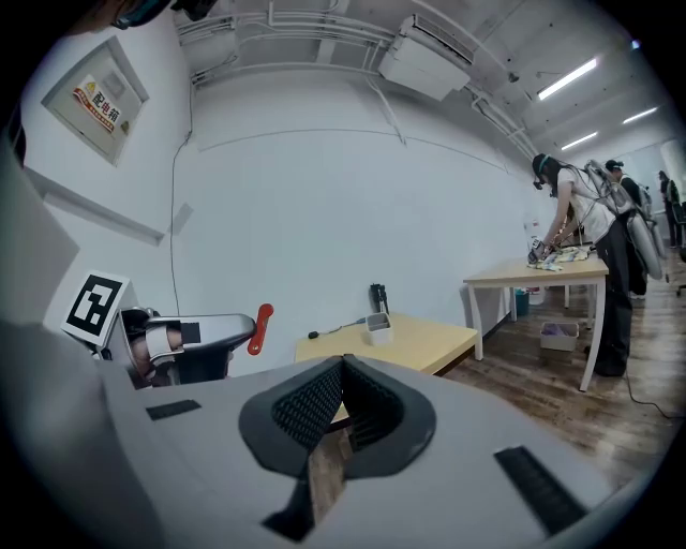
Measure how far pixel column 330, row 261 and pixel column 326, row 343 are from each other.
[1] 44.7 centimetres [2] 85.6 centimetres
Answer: [1]
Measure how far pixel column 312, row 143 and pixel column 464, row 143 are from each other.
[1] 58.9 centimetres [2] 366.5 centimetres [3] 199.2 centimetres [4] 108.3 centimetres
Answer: [3]
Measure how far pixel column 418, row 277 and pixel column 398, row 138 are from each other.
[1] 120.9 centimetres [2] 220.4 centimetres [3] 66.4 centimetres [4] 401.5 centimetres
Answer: [1]
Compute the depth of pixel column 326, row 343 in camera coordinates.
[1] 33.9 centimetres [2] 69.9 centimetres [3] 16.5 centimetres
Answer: [2]
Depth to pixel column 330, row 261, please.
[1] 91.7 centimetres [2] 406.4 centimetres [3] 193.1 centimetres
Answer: [1]
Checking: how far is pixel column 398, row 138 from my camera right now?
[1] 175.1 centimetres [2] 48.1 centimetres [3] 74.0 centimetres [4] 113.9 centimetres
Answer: [4]
